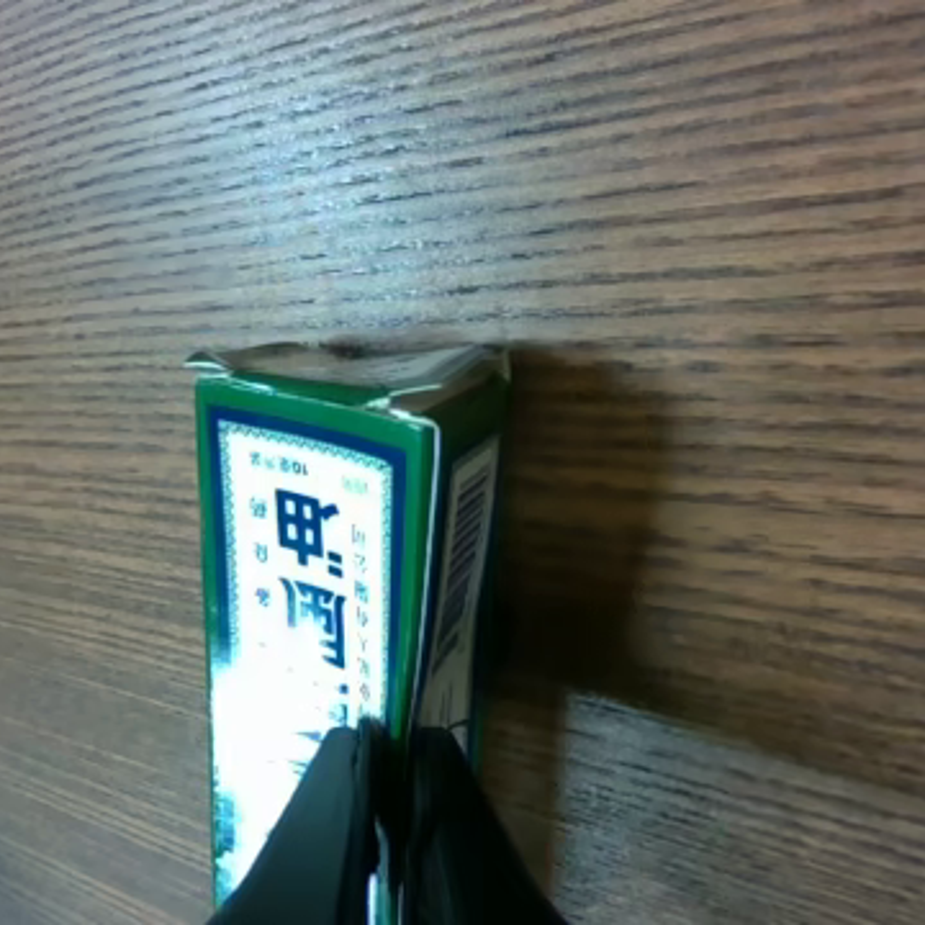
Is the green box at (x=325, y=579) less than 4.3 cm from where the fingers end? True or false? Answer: true
